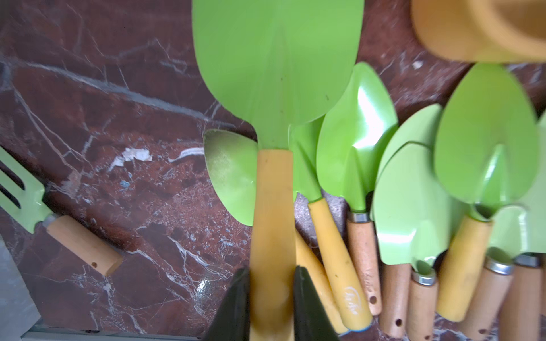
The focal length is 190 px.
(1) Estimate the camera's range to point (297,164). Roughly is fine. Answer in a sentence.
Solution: I'd estimate 17cm.
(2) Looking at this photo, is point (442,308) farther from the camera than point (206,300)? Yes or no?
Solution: No.
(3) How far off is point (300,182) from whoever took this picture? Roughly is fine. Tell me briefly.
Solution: 17cm from the camera.
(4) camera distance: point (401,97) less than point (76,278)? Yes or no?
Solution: Yes.
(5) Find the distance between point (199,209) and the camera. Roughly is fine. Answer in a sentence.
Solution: Point (199,209) sits about 21cm away.
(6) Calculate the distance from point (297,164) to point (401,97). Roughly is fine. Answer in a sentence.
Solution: It comes to 10cm.
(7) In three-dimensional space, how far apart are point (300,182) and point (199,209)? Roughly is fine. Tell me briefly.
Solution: Best guess: 11cm.
